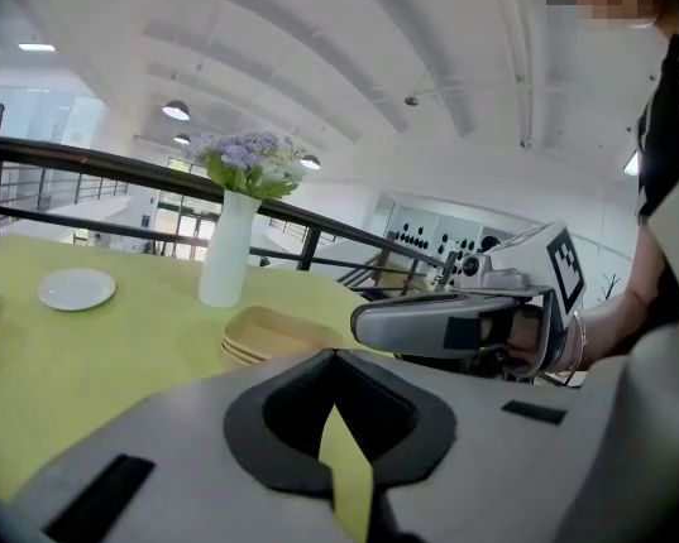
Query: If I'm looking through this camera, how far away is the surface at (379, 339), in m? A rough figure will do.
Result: 0.11
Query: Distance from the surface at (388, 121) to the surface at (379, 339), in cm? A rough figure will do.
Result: 452
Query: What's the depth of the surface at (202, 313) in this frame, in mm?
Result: 314
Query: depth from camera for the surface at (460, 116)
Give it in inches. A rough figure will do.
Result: 93
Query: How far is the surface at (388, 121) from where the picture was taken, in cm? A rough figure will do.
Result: 322
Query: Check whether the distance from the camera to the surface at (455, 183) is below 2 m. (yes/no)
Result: No.
